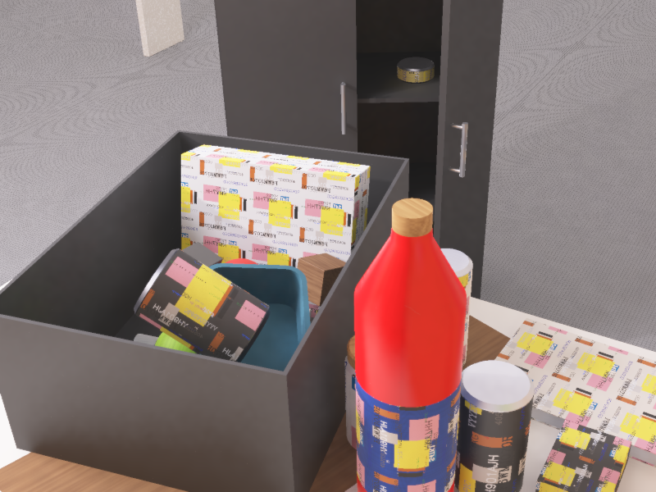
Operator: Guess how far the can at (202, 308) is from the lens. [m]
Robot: 0.804 m
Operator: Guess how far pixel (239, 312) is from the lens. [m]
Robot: 0.812 m
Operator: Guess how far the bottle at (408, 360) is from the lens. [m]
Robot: 0.674 m
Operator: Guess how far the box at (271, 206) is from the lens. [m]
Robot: 1.005 m
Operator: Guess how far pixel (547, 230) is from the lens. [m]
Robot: 2.660 m
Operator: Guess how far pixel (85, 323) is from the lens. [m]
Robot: 0.970 m
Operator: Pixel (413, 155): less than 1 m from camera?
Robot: no
